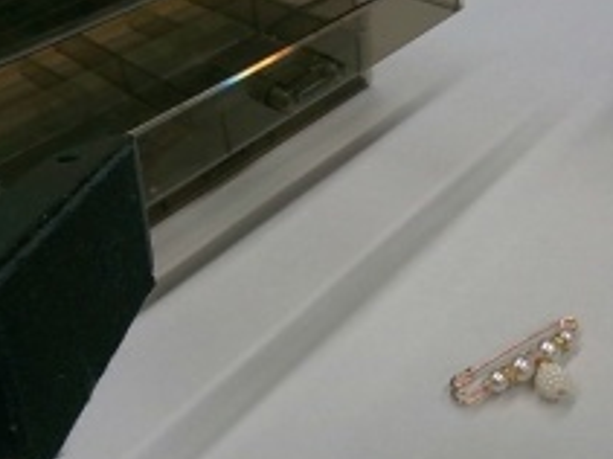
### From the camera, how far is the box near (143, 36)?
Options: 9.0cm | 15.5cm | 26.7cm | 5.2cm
26.7cm

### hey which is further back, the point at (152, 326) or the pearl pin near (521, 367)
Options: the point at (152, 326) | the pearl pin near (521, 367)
the point at (152, 326)

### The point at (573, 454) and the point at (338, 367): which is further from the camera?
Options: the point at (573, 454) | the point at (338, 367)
the point at (338, 367)

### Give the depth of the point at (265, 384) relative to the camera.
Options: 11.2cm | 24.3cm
24.3cm

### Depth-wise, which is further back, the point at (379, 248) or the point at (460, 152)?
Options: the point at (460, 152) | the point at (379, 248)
the point at (460, 152)

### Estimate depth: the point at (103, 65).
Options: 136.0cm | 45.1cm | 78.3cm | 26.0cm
26.0cm

